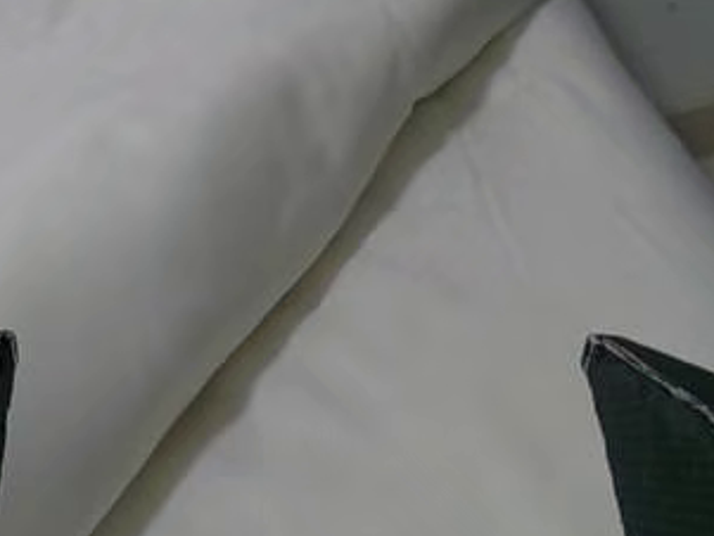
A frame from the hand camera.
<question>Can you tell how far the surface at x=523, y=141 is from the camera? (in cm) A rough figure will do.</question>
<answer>Estimated at 32 cm.</answer>
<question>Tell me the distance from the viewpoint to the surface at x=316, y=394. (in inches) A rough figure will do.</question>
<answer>That's 9 in.</answer>
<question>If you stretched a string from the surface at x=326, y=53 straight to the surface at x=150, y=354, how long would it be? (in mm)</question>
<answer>roughly 123 mm</answer>
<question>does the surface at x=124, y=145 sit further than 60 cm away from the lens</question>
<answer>no</answer>
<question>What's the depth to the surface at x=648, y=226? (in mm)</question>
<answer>About 282 mm.</answer>
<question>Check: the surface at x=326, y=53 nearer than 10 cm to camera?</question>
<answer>no</answer>
